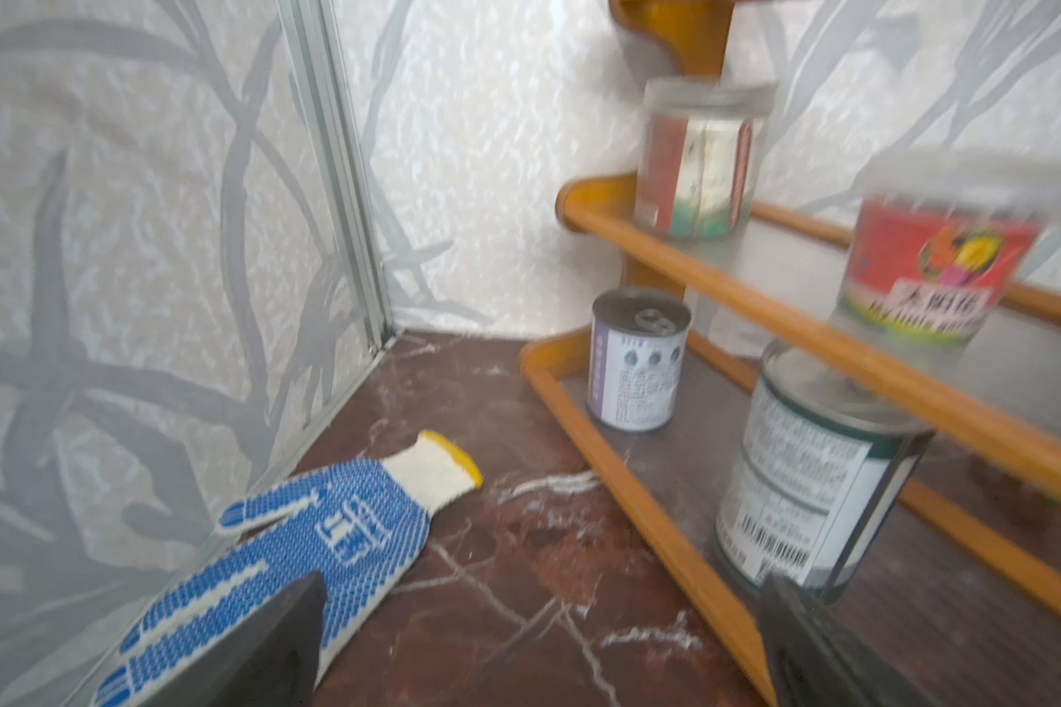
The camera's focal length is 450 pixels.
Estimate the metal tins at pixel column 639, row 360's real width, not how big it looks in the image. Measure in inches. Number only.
2.7

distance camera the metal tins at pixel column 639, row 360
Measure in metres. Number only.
0.325

